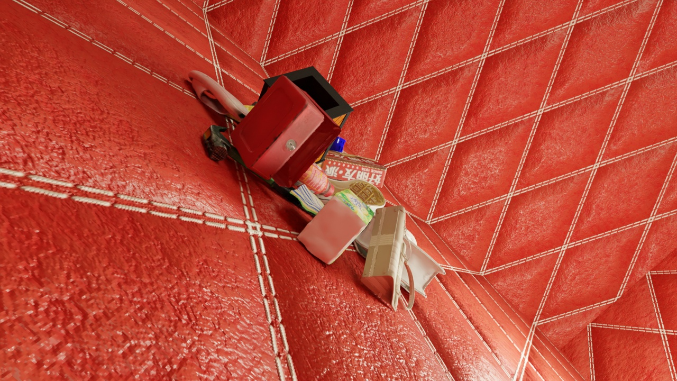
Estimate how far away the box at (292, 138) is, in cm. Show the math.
Edges: (312, 98), (250, 170)
Actual size across the view ≈ 16.9 cm
Size in pixels = √((312 − 250)² + (170 − 98)²) = 95 px
Focal length ≈ 490 px
Depth = focal length × actual size / size in pixels = 490 × 16.9 / 95 = 87.2 cm
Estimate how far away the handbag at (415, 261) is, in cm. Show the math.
Edges: (366, 227), (433, 279)
Actual size across the view ≈ 19.6 cm
Size in pixels = √((433 − 366)² + (279 − 227)²) = 85 px
Depth = focal length × actual size / size in pixels = 490 × 19.6 / 85 = 113.0 cm
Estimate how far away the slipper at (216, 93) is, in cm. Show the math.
Edges: (188, 74), (246, 115)
Actual size across the view ≈ 16.1 cm
Size in pixels = √((246 − 188)² + (115 − 74)²) = 71 px
Depth = focal length × actual size / size in pixels = 490 × 16.1 / 71 = 111.1 cm
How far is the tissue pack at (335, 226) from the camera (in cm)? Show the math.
Edges: (360, 199), (311, 253)
Actual size across the view ≈ 13.6 cm
Size in pixels = √((360 − 311)² + (253 − 199)²) = 73 px
Depth = focal length × actual size / size in pixels = 490 × 13.6 / 73 = 91.3 cm
